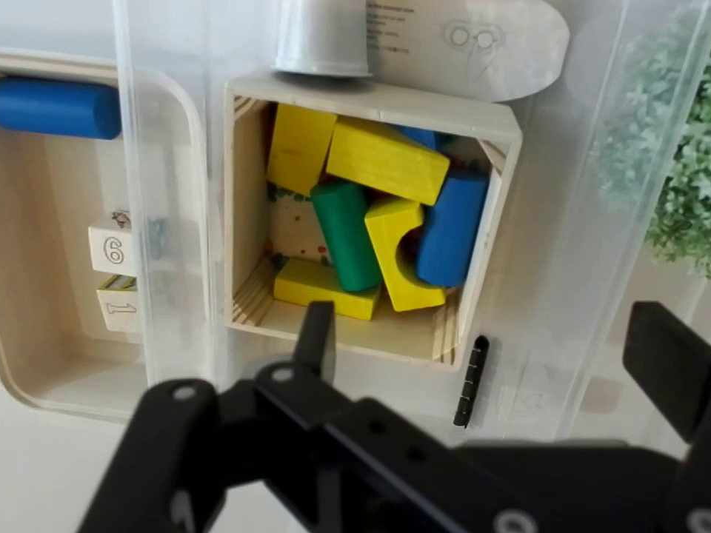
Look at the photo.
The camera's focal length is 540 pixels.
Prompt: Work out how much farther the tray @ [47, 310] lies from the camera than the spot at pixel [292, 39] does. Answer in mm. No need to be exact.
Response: Just about 143 mm.

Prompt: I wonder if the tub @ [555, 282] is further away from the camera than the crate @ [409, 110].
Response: yes

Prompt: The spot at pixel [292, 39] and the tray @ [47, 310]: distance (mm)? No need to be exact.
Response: Looks like 272 mm.

